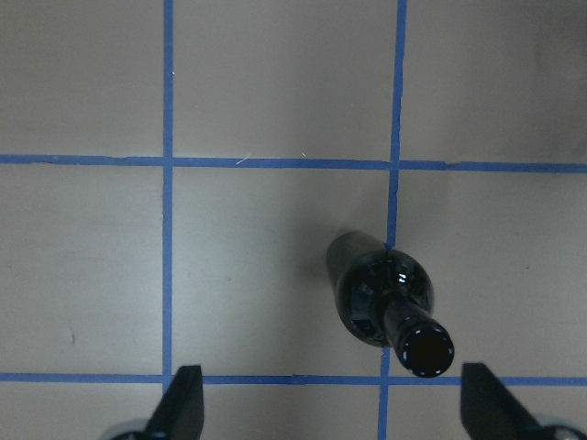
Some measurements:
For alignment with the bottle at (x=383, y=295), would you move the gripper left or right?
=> Right.
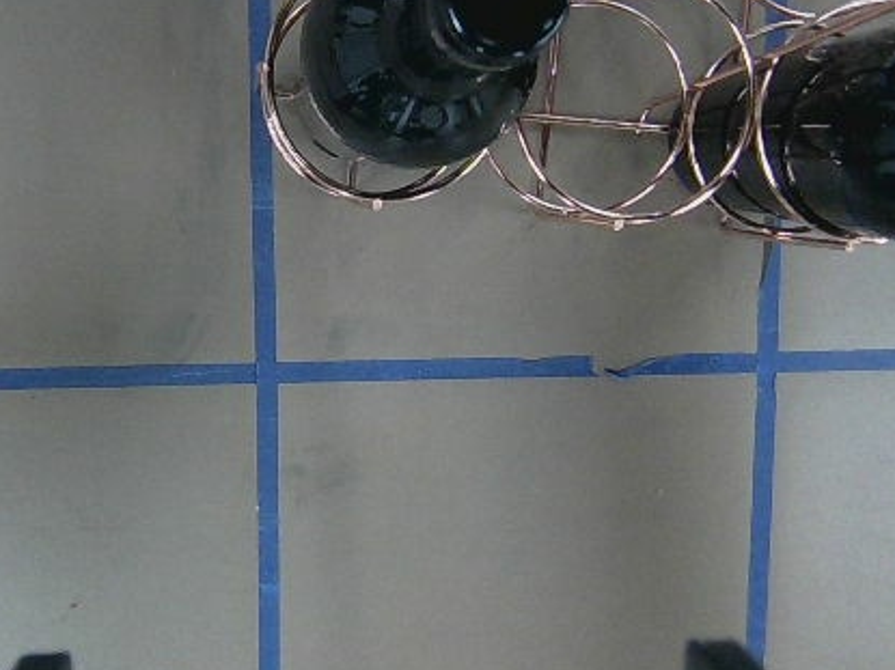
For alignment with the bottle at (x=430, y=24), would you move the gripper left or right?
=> Right.
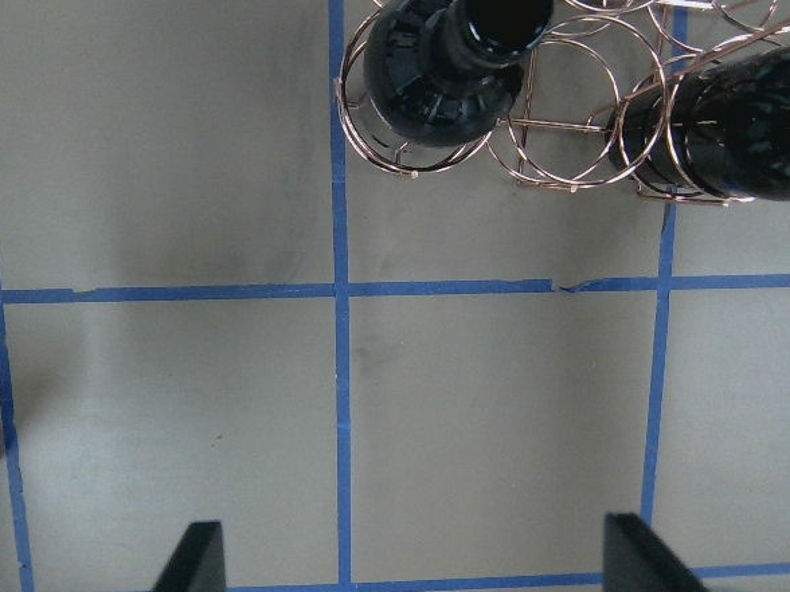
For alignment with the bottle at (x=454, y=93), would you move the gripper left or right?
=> Right.
